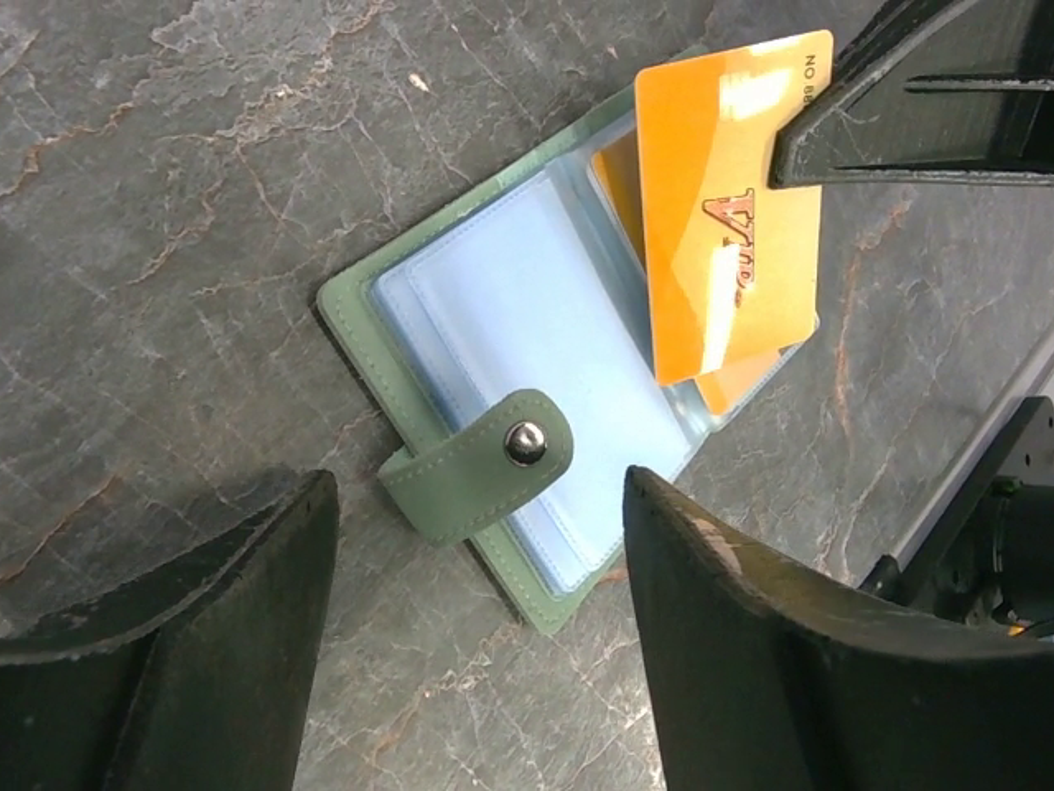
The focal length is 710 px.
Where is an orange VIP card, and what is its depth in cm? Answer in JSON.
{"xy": [730, 239], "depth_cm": 19.1}
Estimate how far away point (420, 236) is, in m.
0.170
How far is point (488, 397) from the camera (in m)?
0.171
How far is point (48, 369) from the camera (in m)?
0.128
